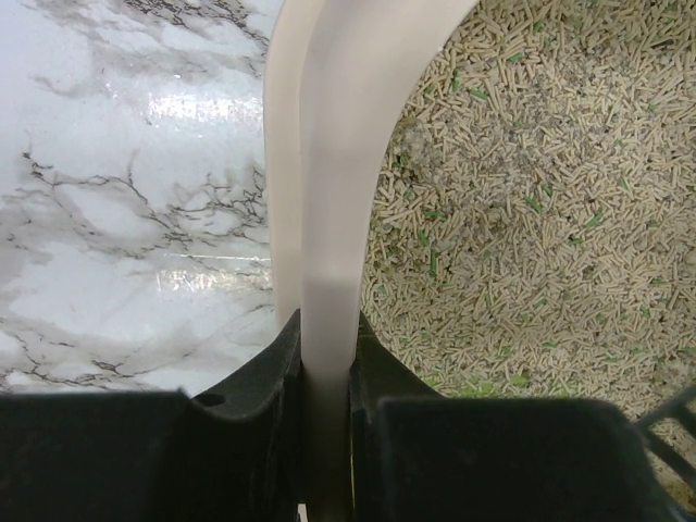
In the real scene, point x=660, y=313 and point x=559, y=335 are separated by 57 mm, point to point.
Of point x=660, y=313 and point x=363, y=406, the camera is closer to point x=363, y=406.
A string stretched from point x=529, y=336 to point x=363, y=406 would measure 201 mm.
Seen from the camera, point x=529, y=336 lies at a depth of 244 mm.
